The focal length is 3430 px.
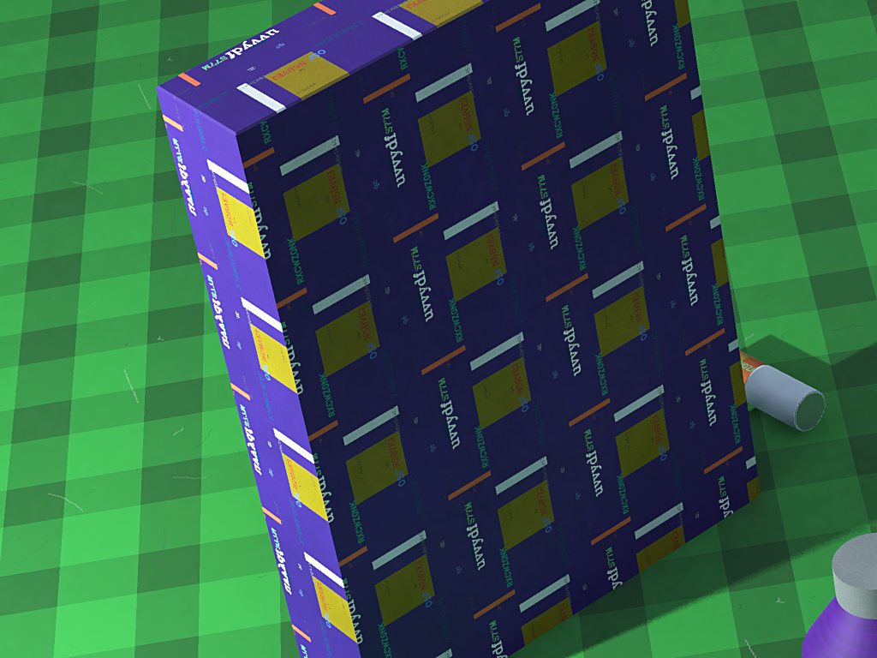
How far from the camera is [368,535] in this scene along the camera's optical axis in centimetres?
126.8

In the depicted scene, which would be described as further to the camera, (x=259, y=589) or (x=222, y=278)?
(x=259, y=589)

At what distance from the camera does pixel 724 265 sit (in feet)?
4.360

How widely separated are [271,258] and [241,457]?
0.302m

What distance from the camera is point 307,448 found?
4.057ft

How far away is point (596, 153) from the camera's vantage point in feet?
4.147

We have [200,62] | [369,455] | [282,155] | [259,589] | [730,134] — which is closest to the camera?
[282,155]

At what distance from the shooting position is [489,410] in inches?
50.45

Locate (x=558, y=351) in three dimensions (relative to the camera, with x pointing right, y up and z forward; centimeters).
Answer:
(4.5, -0.9, 129.2)

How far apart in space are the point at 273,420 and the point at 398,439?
4.7 centimetres

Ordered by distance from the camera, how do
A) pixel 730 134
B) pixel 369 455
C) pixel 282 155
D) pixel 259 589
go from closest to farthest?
1. pixel 282 155
2. pixel 369 455
3. pixel 259 589
4. pixel 730 134

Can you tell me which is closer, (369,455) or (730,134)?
(369,455)

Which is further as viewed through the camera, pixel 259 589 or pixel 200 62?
pixel 200 62

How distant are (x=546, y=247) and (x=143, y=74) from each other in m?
0.539

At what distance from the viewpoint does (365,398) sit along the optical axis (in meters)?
1.241

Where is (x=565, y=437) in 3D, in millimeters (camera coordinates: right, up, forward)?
(49, -41, 1312)

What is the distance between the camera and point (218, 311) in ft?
4.078

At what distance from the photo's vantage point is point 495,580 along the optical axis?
1.319m

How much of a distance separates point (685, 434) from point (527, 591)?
9.0 centimetres

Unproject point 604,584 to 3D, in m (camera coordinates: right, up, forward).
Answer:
(0.066, -0.101, 1.358)

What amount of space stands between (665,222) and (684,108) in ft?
0.150

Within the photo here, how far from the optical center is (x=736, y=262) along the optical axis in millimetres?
1534

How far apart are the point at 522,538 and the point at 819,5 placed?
18.88 inches
